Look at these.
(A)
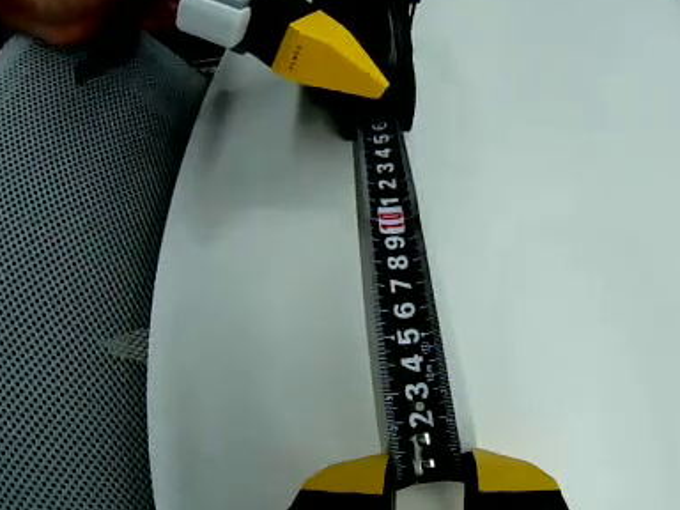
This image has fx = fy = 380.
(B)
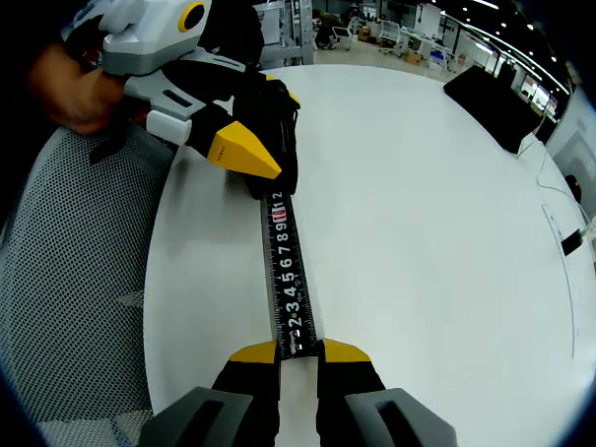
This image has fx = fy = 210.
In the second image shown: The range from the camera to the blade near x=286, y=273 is 12.2 cm.
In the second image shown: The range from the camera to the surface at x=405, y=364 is 10.8 cm.
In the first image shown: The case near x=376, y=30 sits 16.3 cm from the camera.
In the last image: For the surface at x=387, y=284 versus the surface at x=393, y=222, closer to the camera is the surface at x=387, y=284.
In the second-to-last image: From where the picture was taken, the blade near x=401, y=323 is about 12.5 cm away.
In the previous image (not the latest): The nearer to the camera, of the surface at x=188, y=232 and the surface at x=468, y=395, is the surface at x=468, y=395.
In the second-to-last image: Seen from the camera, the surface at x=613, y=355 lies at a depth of 11.7 cm.
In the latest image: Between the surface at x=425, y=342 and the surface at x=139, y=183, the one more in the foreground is the surface at x=425, y=342.
